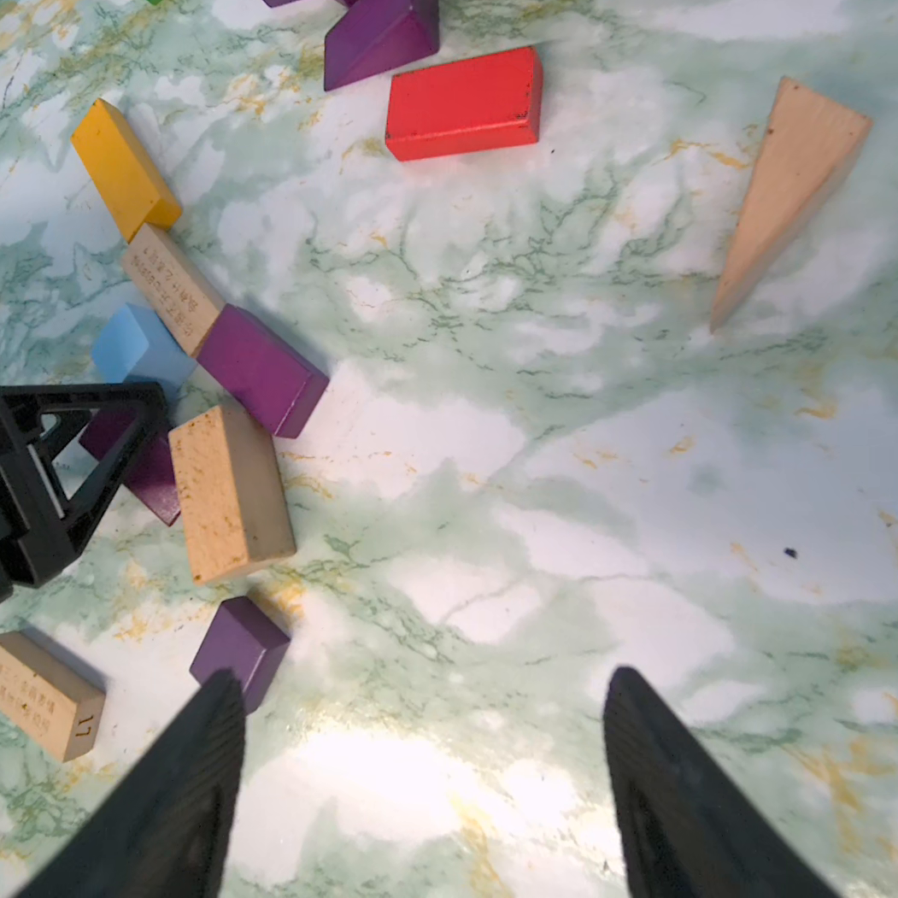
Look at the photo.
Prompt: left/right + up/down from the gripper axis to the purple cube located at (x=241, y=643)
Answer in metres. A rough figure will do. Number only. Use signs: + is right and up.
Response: -0.07, -0.10

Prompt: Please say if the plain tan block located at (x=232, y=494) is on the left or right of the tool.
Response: left

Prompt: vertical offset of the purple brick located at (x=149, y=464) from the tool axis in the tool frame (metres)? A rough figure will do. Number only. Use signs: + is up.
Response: -0.06

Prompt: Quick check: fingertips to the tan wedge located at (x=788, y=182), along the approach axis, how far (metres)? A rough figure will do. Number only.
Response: 0.10

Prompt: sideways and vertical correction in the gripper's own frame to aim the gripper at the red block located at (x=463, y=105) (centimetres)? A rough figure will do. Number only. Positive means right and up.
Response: 2, 8

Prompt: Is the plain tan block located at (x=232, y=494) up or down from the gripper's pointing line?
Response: down

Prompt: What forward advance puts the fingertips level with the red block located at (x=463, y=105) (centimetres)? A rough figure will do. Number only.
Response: 18

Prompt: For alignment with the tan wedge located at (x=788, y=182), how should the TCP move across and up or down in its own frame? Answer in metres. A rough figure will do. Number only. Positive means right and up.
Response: 0.10, 0.06

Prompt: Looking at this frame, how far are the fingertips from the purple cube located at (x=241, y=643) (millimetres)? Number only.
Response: 148

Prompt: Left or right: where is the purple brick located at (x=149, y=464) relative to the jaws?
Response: left

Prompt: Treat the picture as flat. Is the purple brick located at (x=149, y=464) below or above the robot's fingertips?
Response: above

